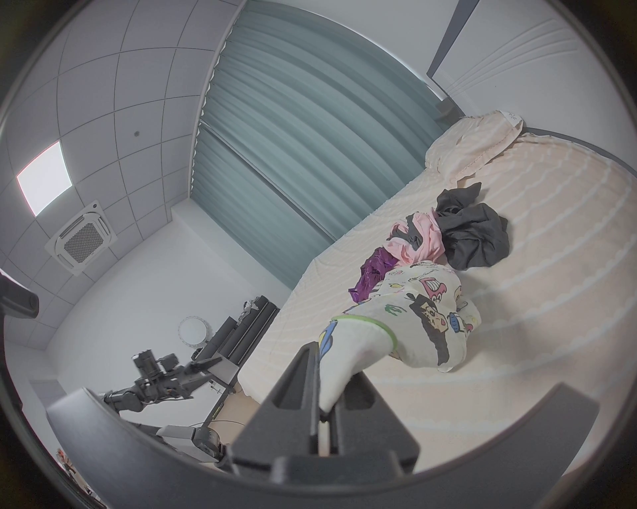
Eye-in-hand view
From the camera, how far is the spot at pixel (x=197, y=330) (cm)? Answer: About 229.6 centimetres.
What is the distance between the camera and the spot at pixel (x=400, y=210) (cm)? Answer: 89.2 centimetres from the camera.
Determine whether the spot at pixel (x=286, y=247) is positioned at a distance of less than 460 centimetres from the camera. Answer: Yes
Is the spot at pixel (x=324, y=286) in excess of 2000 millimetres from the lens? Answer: No
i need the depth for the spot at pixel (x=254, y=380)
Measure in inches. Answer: 31.4 inches or so.
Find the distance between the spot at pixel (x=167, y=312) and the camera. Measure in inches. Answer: 84.9 inches, roughly.
